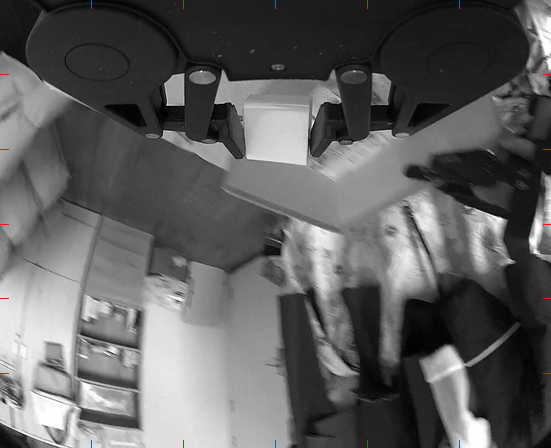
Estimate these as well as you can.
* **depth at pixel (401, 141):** 34.6cm.
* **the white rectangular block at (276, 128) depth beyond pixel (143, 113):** 5.2cm.
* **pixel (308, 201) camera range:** 37.6cm.
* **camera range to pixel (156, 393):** 143.9cm.
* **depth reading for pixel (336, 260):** 112.6cm.
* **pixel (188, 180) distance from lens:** 140.2cm.
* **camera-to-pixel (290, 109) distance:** 11.6cm.
